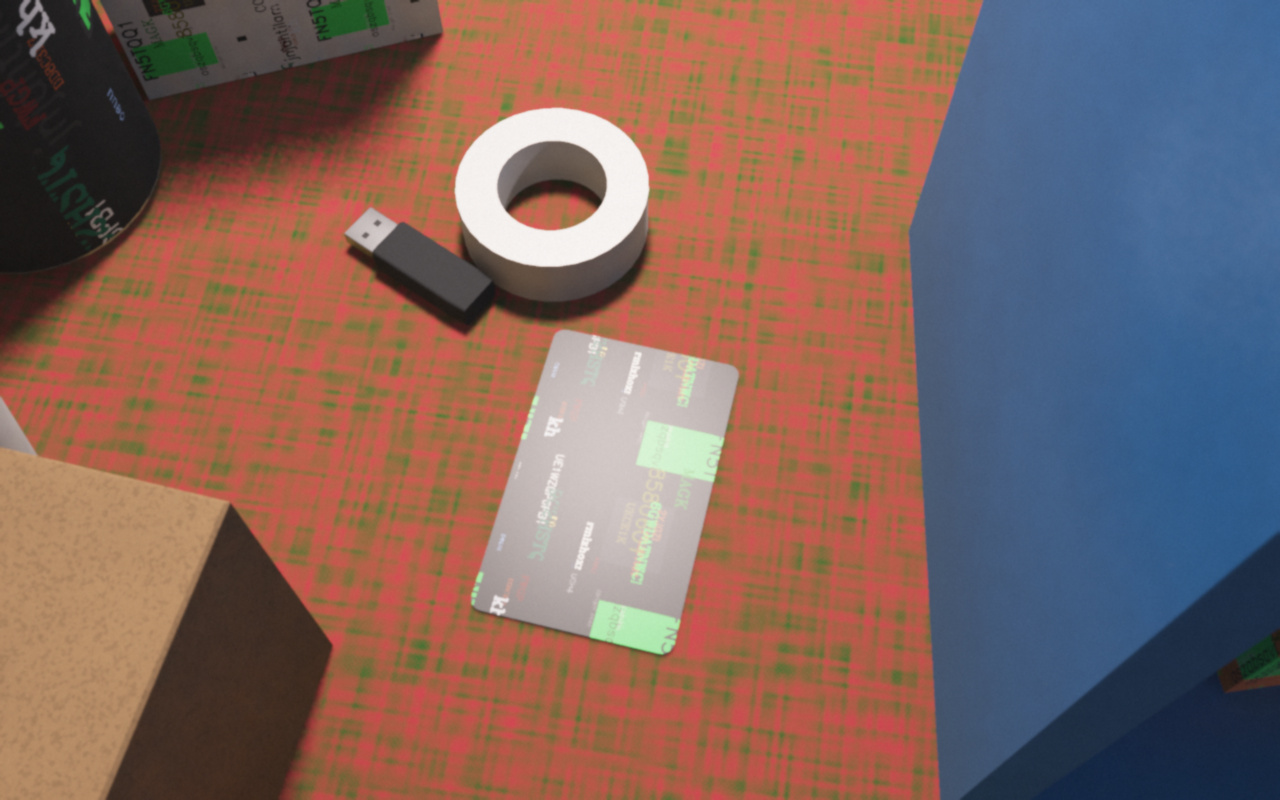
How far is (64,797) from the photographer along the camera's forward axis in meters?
0.23

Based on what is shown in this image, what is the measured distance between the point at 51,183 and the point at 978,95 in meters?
0.24

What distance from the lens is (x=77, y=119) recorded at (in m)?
0.35

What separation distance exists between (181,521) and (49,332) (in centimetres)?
16.0

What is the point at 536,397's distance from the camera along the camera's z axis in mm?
368

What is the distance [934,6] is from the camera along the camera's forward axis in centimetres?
43.5

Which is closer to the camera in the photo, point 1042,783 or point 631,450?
point 1042,783

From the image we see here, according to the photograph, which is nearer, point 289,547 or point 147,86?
point 289,547

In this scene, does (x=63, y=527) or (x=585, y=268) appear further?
(x=585, y=268)

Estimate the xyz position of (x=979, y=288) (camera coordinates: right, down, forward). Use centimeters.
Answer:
(7.8, -2.5, 30.0)

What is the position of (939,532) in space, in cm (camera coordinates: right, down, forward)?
(7.6, 3.3, 33.2)

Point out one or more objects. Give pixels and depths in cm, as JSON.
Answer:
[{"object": "card", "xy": [608, 492], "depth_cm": 35.5}, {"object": "plug", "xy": [422, 265], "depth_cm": 37.7}]

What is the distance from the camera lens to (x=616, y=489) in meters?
0.35

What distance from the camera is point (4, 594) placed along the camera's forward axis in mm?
241

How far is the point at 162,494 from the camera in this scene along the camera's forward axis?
250mm

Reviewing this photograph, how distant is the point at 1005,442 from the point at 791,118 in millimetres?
174

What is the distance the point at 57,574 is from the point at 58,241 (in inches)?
6.41

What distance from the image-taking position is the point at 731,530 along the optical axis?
13.80 inches
